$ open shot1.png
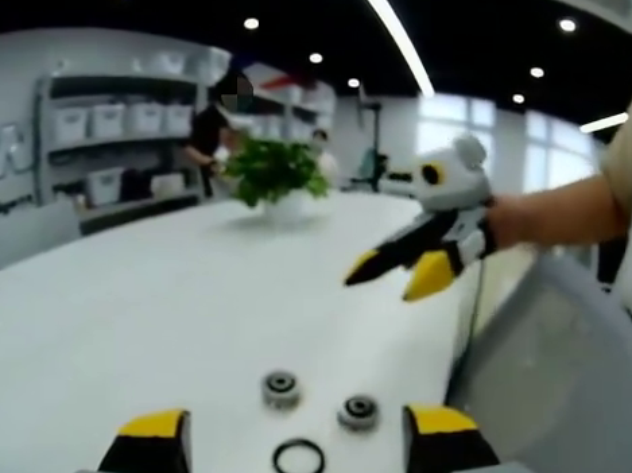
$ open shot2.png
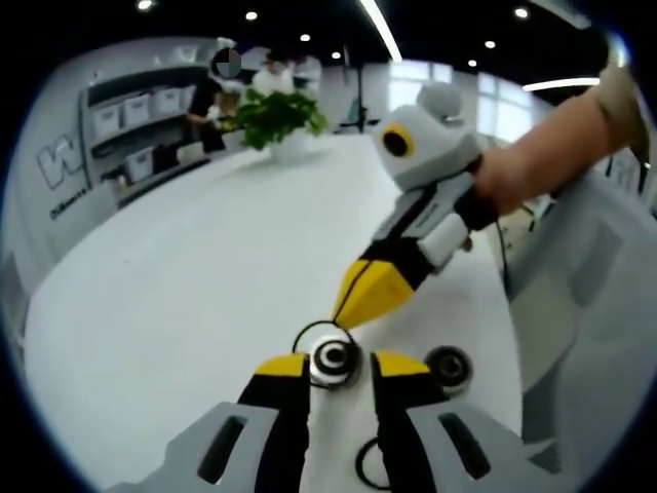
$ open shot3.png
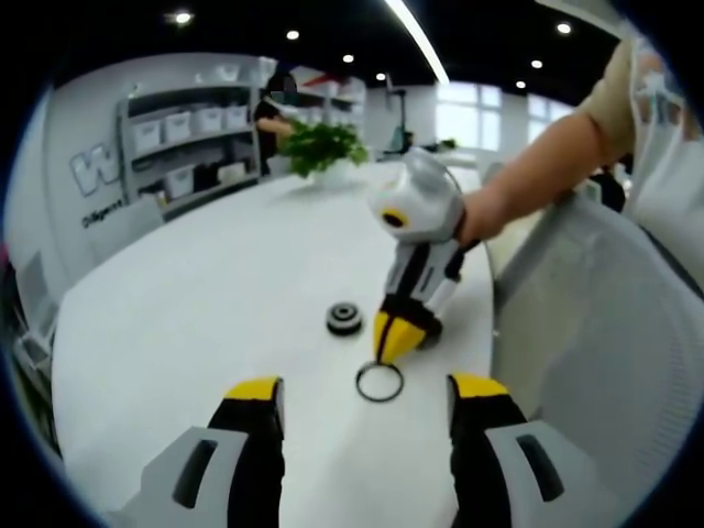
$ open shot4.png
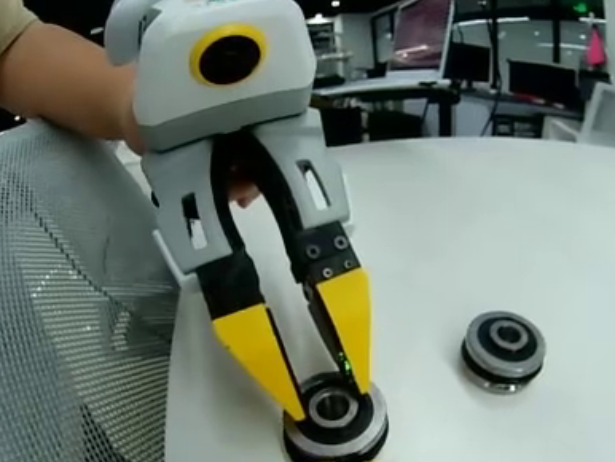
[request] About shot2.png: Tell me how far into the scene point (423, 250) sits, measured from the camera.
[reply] 120 millimetres
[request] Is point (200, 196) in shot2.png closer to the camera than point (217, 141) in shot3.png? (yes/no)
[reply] yes
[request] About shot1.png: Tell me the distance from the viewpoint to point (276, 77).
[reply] 3695 millimetres
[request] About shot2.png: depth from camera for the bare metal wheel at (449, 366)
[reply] 128 millimetres
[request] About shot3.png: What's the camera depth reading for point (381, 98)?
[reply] 4081 millimetres
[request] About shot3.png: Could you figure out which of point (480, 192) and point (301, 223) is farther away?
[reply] point (301, 223)
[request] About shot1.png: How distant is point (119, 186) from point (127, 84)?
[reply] 880 millimetres
